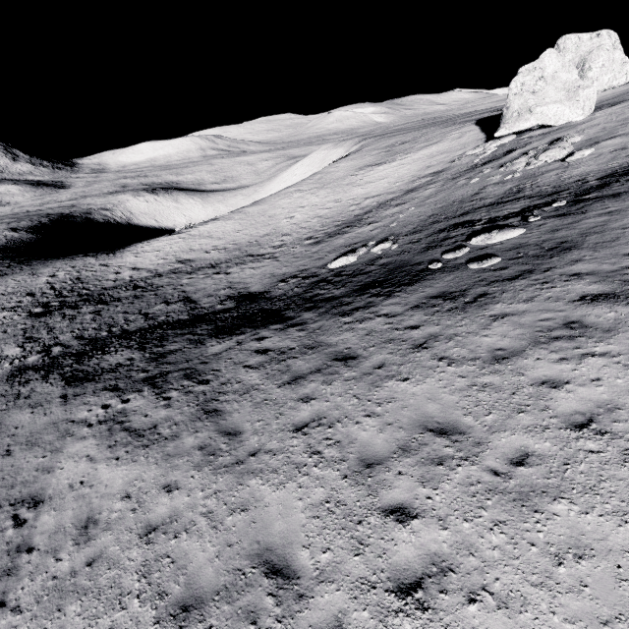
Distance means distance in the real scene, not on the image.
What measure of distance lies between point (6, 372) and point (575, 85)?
48668 millimetres

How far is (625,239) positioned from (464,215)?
950 centimetres

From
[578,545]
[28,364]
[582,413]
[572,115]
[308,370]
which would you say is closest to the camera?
[578,545]

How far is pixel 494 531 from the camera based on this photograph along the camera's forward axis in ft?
16.3

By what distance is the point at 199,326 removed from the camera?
61.8ft

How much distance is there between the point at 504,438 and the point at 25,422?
18.5 m

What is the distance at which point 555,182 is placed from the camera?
17.2 meters

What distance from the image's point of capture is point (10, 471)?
36.7 ft

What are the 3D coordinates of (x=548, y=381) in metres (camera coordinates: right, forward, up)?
(5.00, 6.71, -1.44)

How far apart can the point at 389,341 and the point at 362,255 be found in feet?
37.1

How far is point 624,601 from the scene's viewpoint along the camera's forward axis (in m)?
3.94

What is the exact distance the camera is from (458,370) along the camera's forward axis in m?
7.92

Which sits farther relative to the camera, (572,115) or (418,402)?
(572,115)

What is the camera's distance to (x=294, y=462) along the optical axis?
7.49m

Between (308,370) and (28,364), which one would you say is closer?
(308,370)

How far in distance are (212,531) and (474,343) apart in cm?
777

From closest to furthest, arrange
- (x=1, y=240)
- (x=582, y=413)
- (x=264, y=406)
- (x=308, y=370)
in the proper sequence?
(x=582, y=413), (x=264, y=406), (x=308, y=370), (x=1, y=240)

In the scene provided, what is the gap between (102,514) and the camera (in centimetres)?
823

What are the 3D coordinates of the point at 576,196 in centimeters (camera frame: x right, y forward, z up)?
(1224, 1470, 554)

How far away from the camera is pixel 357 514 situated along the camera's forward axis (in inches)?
235

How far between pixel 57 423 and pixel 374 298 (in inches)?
566

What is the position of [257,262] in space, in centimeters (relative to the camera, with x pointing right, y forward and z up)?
(-549, 3003, 493)

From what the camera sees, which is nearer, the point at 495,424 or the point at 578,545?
the point at 578,545
